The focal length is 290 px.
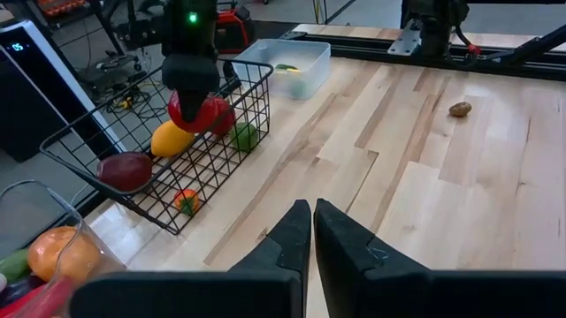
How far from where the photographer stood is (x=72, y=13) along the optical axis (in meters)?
3.968

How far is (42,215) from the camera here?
44.0 centimetres

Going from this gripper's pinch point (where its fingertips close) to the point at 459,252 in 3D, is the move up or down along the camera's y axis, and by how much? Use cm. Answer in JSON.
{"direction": "down", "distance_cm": 8.1}

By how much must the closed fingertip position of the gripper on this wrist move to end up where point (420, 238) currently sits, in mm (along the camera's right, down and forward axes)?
(148, 70, 224)

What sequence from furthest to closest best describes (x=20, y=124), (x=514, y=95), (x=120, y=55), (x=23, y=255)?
1. (x=120, y=55)
2. (x=20, y=124)
3. (x=514, y=95)
4. (x=23, y=255)

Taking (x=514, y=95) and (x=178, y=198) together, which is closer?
(x=178, y=198)

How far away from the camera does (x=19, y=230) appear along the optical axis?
42.6 cm

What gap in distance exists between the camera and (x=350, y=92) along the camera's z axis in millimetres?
572

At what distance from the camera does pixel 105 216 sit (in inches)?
17.32

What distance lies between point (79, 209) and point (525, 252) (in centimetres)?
59.4

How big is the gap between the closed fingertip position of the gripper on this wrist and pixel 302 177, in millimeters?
324

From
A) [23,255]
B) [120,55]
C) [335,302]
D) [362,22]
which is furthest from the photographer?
[120,55]

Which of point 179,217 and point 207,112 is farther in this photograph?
point 207,112

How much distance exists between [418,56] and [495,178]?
325 millimetres

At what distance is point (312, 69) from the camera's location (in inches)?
21.82

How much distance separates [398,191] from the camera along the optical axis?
0.386m

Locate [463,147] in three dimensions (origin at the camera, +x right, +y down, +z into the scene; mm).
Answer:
(263, -20, 420)

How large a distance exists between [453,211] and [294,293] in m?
0.376

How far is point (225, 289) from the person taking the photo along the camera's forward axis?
35mm

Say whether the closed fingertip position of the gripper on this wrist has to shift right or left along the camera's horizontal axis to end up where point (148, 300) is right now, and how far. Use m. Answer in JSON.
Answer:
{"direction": "left", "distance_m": 0.027}

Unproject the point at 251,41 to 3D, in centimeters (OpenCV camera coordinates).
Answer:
(-34.8, -123.0, 293.0)

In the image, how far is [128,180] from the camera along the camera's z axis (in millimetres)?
424

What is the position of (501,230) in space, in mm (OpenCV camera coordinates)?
(247, 78, 323)

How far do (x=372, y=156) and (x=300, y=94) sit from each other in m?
0.216

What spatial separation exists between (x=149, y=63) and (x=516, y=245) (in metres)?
3.572

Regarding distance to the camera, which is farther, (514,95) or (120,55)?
(120,55)

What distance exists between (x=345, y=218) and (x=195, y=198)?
14.05 inches
